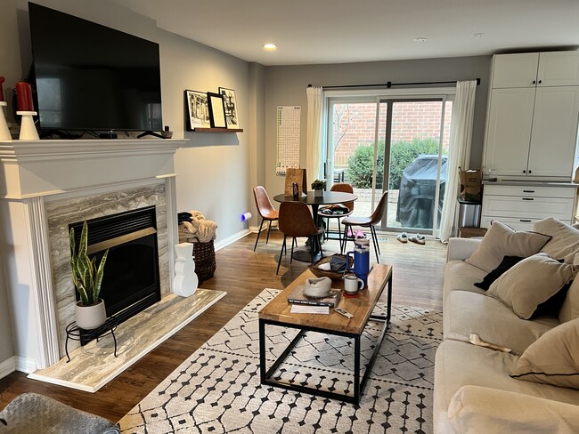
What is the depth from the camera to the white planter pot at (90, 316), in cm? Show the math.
Edge pixels: (75, 315), (106, 315)
Actual size parallel to the image plane ~ 19.4 cm
Size in pixels = 106 - 75 = 31 px
Focal length ~ 430 px
Distance = focal length * actual size / size in pixels = 430 * 19.4 / 31 = 269.1 cm
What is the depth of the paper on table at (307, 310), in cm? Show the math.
Edge pixels: (291, 309), (329, 310)
Actual size parallel to the image plane ~ 21.4 cm
Size in pixels = sqrt((329 - 291)**2 + (310 - 309)**2) = 38 px
Distance = focal length * actual size / size in pixels = 430 * 21.4 / 38 = 242.2 cm
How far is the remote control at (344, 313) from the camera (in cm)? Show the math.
Edge pixels: (334, 308), (352, 318)
Actual size parallel to the image plane ~ 11.0 cm
Size in pixels = sqrt((352 - 334)**2 + (318 - 308)**2) = 21 px
Distance = focal length * actual size / size in pixels = 430 * 11.0 / 21 = 225.2 cm
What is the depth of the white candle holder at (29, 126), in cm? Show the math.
Edge pixels: (27, 111), (27, 140)
Actual size parallel to the image plane ~ 16.9 cm
Size in pixels = 140 - 111 = 29 px
Distance = focal length * actual size / size in pixels = 430 * 16.9 / 29 = 250.6 cm
